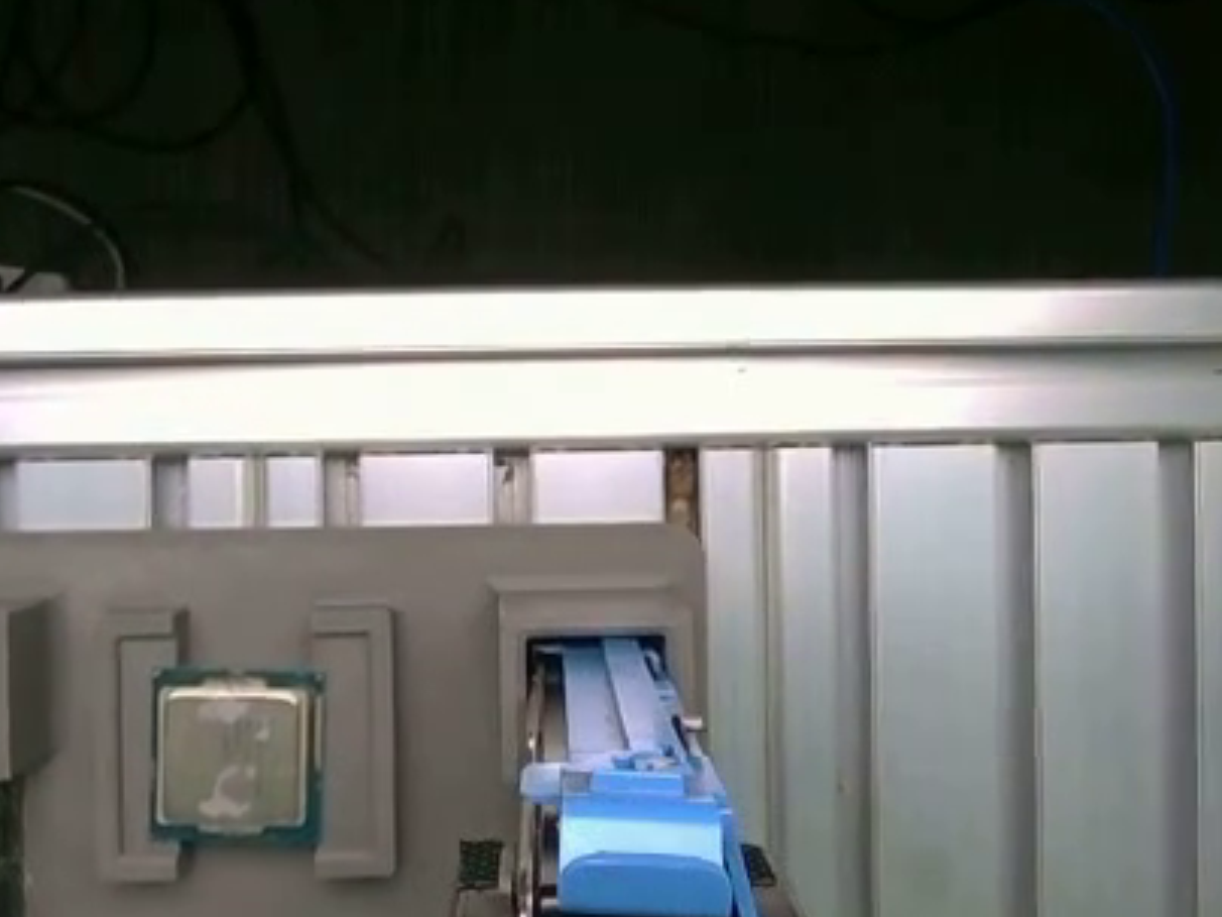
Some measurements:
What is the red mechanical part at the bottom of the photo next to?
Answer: That part is blue, not red; it's beside the grey fixture's square opening.
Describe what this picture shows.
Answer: A square computer chip sits between two raised holders on a grey fixture, next to a blue mechanical part, with a slotted metal surface and a dark area with cables behind.
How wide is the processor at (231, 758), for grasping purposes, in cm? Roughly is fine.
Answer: Approximately 4 centimetres.
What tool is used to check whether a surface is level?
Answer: A spirit level
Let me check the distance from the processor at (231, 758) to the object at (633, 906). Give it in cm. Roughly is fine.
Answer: That's roughly 15 centimetres.
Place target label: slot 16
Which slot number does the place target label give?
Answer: Slot 16
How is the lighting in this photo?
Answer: It is uneven, with bright glare on the metal rail and a very dark background.
